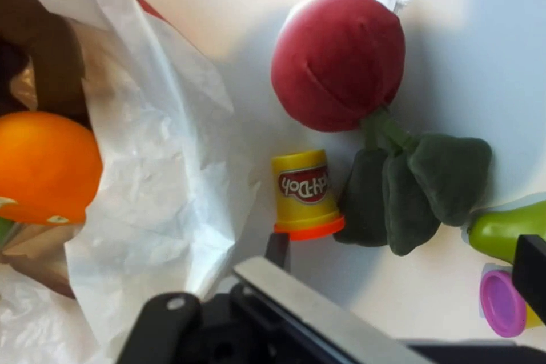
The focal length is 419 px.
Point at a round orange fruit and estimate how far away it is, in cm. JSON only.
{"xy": [31, 164], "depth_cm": 23.0}
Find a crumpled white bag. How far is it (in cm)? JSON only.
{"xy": [154, 175], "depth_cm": 24.4}
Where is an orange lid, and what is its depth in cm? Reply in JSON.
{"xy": [310, 231], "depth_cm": 27.5}
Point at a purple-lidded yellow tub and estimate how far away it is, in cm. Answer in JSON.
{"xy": [503, 303], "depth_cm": 33.0}
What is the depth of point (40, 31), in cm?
24.5
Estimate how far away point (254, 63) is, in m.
0.291
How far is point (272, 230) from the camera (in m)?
0.328
